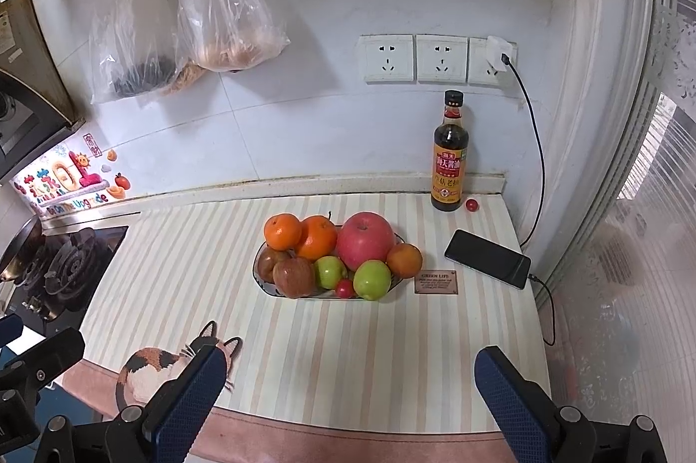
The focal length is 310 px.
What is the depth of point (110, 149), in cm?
59.3
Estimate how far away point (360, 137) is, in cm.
57.0
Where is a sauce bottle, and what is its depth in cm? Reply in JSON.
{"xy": [449, 137], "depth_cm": 47.9}
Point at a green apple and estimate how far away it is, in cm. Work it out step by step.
Location: (372, 279)
Edges: (372, 260), (372, 300)
Apparent size = 300 − 260 = 40 px
Physical size ≈ 5.9 cm
Distance from the camera = focal length × physical size ÷ apparent size = 310 × 5.9 ÷ 40 = 45.7 cm
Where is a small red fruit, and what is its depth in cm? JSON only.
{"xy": [344, 290], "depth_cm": 47.0}
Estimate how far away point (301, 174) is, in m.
0.658
